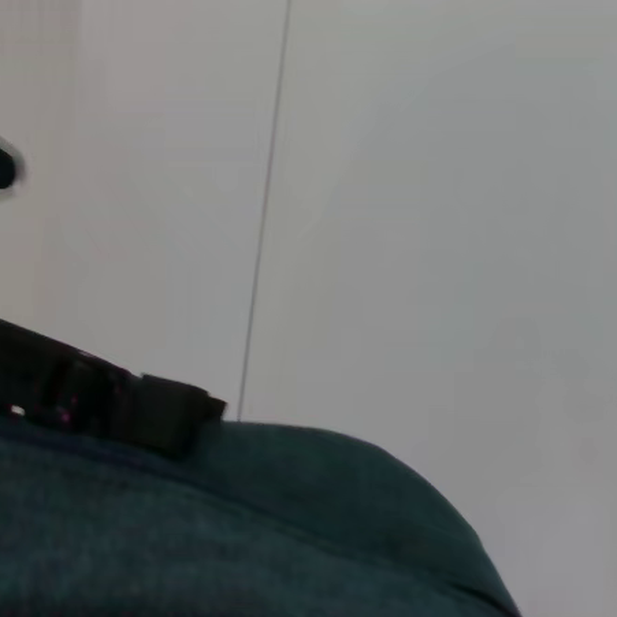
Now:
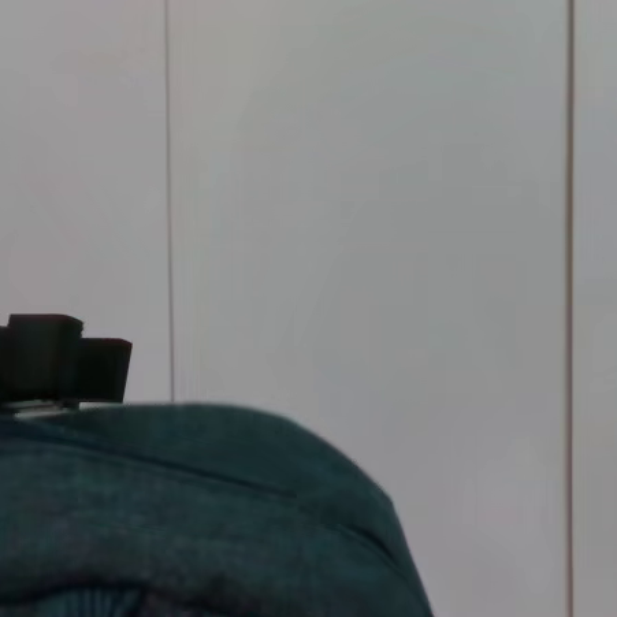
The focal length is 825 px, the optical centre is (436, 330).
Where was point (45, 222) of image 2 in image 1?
[141, 240]
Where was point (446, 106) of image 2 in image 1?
[551, 174]
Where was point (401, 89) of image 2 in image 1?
[507, 154]
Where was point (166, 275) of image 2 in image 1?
[251, 305]
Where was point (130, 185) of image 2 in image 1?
[228, 214]
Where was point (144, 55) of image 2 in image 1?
[259, 94]
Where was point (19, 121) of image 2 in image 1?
[130, 141]
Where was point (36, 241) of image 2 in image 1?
[129, 257]
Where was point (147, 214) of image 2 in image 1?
[240, 244]
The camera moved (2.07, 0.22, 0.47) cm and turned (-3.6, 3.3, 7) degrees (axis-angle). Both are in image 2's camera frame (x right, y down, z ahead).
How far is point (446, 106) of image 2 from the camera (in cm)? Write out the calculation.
In image 1: (551, 174)
Lens distortion: small
Without the rotation = (551, 174) rotated by (3.6, -3.3, -7) degrees = (481, 111)
Parallax in x = 481 - 446 = 35 px
Pixels from centre = 481 - 436 = 45 px
Depth = (focal length * move right - pixels from centre * move ahead) / parallax = (825 * 2.07 - 45 * 0.47) / 35 = (1707.75 - 21.15) / 35 = 1686.6 / 35 = 48.2 cm
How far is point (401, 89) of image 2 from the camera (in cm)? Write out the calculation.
In image 1: (507, 154)
Lens distortion: small
Without the rotation = (507, 154) rotated by (3.6, -3.3, -7) degrees = (435, 95)
Parallax in x = 435 - 401 = 34 px
Pixels from centre = 435 - 436 = -1 px
Depth = (focal length * move right - pixels from centre * move ahead) / parallax = (825 * 2.07 - (-1) * 0.47) / 34 = (1707.75 - (-0.47)) / 34 = 1708.22 / 34 = 50.2 cm
